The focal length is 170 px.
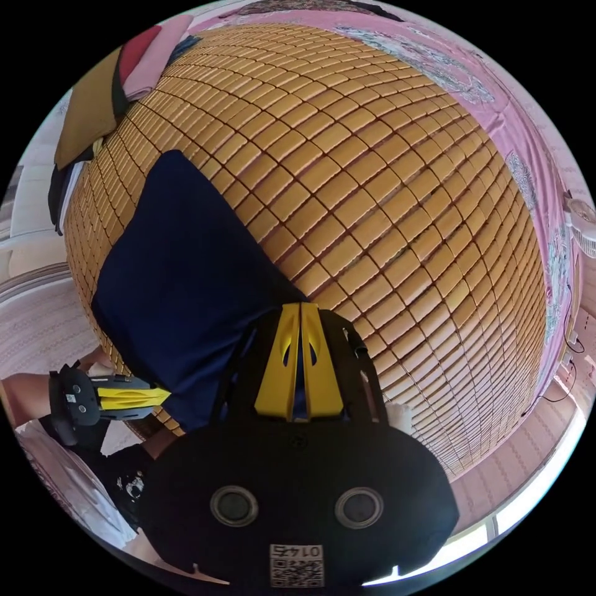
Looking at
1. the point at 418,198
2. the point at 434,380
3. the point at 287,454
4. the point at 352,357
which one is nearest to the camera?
the point at 287,454

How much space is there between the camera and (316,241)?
14.6 cm

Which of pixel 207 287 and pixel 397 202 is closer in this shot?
pixel 397 202

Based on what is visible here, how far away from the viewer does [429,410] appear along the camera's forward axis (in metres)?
0.179

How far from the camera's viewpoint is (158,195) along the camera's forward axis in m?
0.134

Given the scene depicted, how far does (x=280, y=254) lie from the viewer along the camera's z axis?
15.3 centimetres

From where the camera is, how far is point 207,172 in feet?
0.445

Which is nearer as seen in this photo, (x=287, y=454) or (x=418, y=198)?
(x=287, y=454)

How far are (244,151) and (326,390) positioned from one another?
0.207 metres

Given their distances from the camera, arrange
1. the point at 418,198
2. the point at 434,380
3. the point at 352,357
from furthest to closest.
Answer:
1. the point at 434,380
2. the point at 418,198
3. the point at 352,357

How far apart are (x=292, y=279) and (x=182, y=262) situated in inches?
4.52

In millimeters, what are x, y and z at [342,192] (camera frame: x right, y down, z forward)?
(38, -98, 132)

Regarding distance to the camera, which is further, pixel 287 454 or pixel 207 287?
pixel 207 287

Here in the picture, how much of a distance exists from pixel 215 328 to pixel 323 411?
14.7 centimetres

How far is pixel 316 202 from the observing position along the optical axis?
13.7cm

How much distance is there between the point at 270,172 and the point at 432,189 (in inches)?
6.26

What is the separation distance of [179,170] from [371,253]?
218 millimetres

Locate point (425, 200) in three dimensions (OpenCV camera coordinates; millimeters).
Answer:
(121, -99, 123)

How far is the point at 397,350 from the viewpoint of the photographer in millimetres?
162

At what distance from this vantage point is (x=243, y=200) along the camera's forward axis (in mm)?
143

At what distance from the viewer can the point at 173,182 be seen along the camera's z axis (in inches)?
5.15

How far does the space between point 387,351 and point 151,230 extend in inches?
11.47

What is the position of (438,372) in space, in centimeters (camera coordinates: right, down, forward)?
(17.1, 8.4, 16.3)
